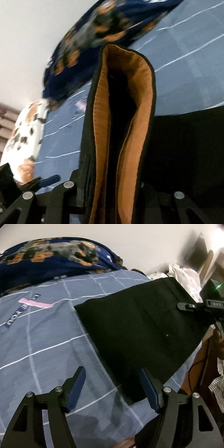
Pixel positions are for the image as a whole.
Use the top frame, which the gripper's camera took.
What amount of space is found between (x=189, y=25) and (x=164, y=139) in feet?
0.919

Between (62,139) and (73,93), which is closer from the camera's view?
(62,139)

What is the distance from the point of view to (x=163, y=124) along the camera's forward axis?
204 millimetres

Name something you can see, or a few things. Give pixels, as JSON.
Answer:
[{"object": "pants", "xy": [120, 128]}]

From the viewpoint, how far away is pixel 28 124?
774 mm

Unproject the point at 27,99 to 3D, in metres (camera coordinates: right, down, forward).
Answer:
(-0.676, -0.111, 0.935)

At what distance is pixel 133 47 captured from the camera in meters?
0.376

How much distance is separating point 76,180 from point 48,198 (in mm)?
23

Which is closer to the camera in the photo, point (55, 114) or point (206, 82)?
point (206, 82)

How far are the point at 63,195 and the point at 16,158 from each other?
0.883m

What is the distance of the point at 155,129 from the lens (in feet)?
0.687

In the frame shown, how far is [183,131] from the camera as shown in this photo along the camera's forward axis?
174mm

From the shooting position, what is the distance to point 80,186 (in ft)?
0.236

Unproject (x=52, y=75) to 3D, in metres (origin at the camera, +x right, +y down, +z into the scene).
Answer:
(-0.269, -0.175, 0.566)

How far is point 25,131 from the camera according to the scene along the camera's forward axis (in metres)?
0.755

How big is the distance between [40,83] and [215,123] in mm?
916

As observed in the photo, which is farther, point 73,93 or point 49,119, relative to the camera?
point 49,119

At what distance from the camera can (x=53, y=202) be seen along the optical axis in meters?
0.056
